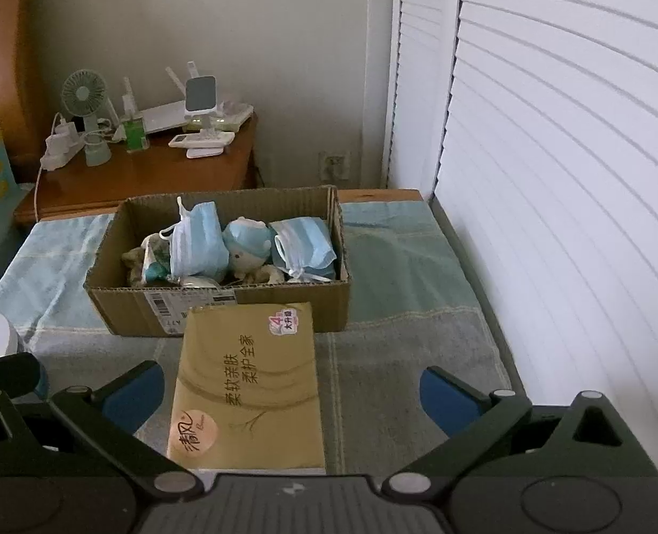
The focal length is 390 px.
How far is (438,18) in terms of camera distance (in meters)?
0.531

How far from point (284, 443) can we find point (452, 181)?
391 mm

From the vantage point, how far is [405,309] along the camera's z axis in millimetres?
370

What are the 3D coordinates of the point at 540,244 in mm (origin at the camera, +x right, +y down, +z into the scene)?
(176, -20, 297)

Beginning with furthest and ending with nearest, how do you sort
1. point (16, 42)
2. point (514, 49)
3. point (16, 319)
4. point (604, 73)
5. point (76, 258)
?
point (16, 42) → point (76, 258) → point (16, 319) → point (514, 49) → point (604, 73)

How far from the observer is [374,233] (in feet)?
1.497

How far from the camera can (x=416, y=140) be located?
2.422ft

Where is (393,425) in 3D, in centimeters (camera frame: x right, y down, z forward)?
(5.0, 11.9, 28.2)

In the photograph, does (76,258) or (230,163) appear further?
(230,163)

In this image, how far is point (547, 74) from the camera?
0.838 ft

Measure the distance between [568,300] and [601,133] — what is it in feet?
0.403

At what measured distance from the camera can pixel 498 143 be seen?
357 mm

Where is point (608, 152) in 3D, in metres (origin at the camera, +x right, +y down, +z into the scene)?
(0.182, -0.074, 0.203)

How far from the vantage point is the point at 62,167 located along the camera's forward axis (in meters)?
0.741

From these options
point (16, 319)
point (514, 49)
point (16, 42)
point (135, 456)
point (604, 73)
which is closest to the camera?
point (135, 456)

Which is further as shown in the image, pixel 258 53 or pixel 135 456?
pixel 258 53

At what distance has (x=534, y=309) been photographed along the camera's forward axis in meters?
0.308

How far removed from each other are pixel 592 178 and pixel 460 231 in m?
0.247

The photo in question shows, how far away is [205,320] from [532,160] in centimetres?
29.6

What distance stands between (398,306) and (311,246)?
0.102 metres

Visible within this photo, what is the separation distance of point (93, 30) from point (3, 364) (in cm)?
99.6

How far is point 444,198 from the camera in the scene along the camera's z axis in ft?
1.698

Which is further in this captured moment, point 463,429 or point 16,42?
point 16,42
